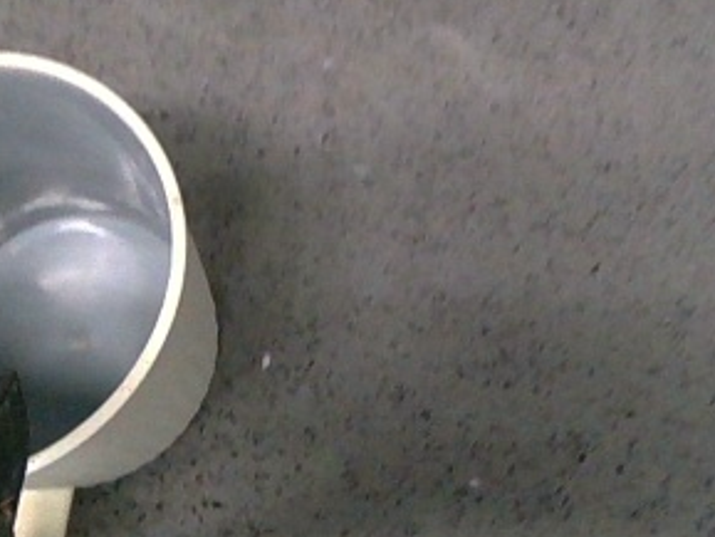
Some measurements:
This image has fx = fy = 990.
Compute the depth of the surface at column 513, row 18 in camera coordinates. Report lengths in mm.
299mm
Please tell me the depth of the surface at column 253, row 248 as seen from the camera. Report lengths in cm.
27.8cm
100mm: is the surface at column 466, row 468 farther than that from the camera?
yes
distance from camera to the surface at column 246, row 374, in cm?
26.9cm
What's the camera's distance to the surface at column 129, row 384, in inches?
6.8in
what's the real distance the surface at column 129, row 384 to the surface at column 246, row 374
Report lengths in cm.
9.6cm
